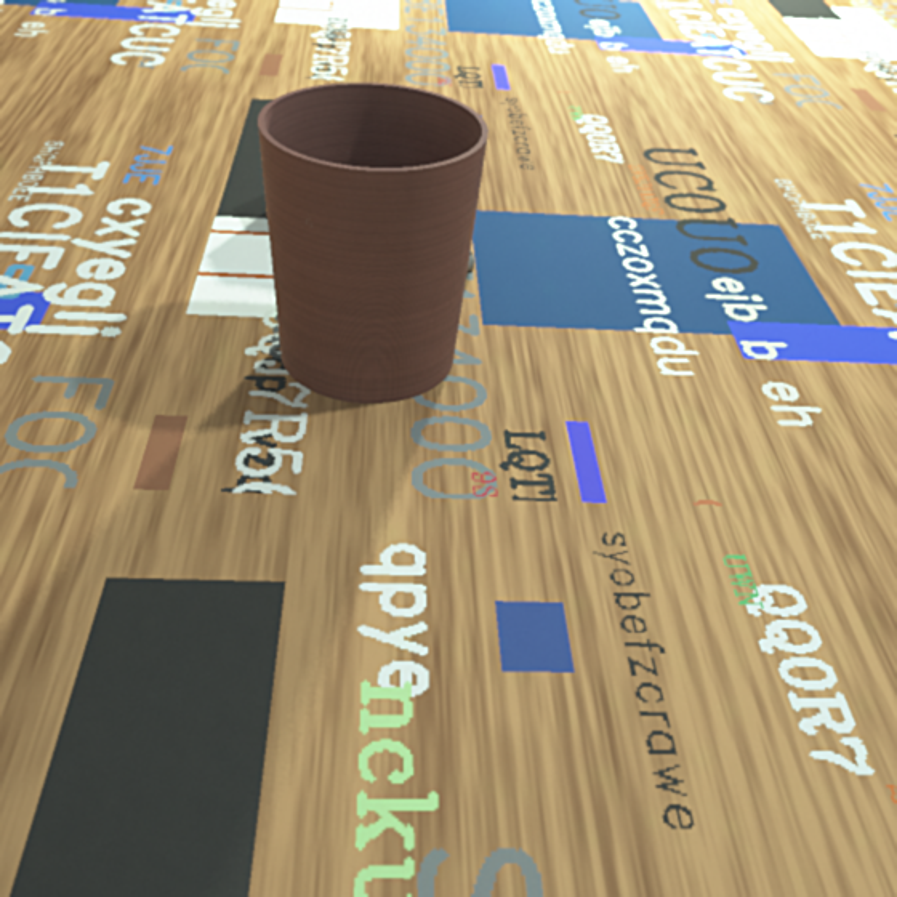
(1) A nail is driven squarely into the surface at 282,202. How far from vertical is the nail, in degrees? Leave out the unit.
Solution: 87
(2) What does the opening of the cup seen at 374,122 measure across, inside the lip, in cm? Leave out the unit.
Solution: 6.6
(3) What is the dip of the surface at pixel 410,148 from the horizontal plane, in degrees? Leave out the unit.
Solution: 87
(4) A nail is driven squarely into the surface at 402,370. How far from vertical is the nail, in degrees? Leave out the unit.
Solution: 87
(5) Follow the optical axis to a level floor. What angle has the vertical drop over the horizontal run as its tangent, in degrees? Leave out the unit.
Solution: 38
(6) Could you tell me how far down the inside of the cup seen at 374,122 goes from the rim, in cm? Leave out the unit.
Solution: 7.9
